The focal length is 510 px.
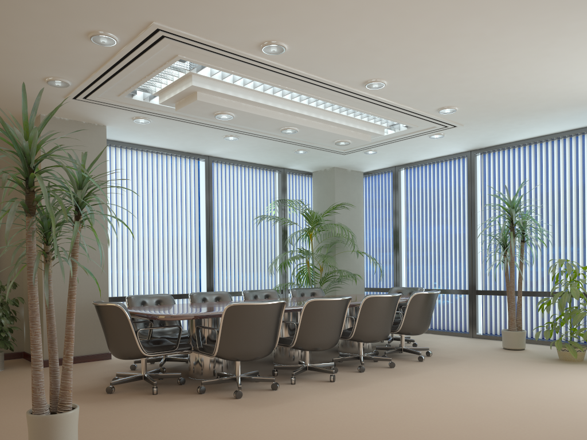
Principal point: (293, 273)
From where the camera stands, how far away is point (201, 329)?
17.3 feet

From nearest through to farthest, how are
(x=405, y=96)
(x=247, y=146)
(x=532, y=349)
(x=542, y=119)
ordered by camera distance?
1. (x=405, y=96)
2. (x=542, y=119)
3. (x=532, y=349)
4. (x=247, y=146)

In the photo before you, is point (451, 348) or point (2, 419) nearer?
point (2, 419)

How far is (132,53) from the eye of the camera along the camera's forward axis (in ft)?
14.4

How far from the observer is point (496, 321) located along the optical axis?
8.06m

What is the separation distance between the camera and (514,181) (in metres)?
7.81

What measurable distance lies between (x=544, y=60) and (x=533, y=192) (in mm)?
3220

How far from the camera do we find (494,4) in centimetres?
368

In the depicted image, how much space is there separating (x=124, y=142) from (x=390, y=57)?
439cm

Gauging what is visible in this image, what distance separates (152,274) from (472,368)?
15.8 feet

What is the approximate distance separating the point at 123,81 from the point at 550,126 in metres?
5.49

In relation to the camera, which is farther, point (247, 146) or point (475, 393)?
point (247, 146)

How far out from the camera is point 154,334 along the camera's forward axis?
5721 millimetres

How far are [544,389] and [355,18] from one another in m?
3.63

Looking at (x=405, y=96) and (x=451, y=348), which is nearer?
(x=405, y=96)

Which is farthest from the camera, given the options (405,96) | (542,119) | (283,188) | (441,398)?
(283,188)

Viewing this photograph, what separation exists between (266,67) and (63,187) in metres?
2.71

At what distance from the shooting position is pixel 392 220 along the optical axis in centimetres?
958

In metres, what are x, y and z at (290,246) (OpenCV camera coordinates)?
(-0.05, -0.52, 9.62)

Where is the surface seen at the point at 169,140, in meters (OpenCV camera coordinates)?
(-1.80, -1.94, 7.35)

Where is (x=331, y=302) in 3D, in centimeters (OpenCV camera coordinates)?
(37, 28, 496)

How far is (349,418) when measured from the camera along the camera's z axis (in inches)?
150

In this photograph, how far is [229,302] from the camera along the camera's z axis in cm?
617
